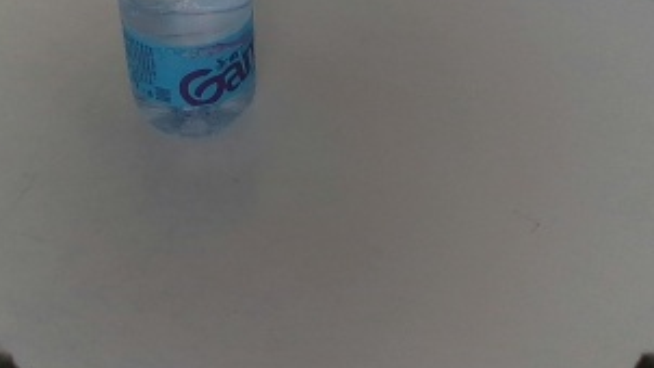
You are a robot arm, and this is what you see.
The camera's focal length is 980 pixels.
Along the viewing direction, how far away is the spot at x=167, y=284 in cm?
It's 43.7 centimeters away.
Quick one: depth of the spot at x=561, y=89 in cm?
Maybe 54.1 centimeters.
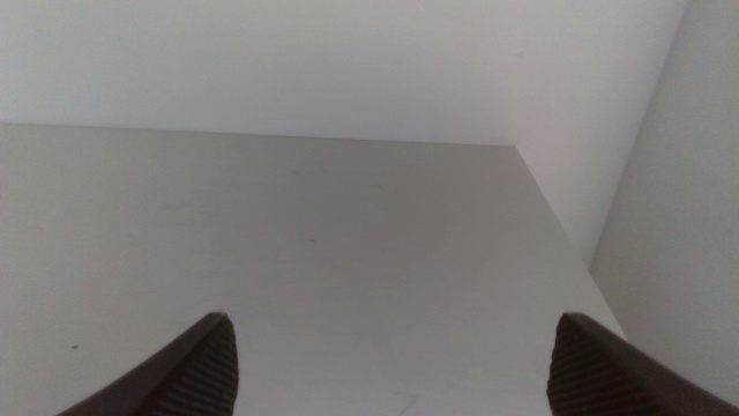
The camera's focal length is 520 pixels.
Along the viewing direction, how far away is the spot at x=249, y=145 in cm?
It's 59.9 centimeters away.
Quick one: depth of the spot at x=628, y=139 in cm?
Maybe 67.0 centimeters.
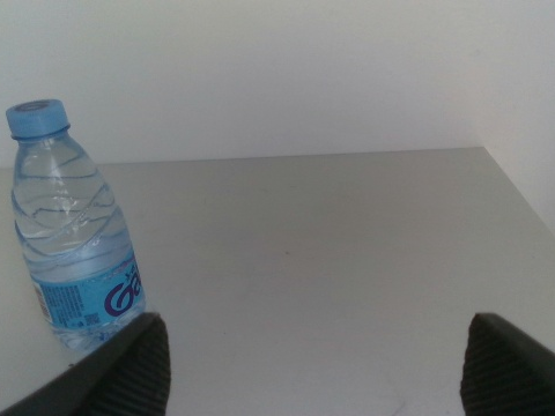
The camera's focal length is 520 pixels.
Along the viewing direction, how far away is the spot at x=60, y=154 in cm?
It's 30.0 centimeters away.
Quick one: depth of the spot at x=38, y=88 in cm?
Maybe 61.9 centimeters.
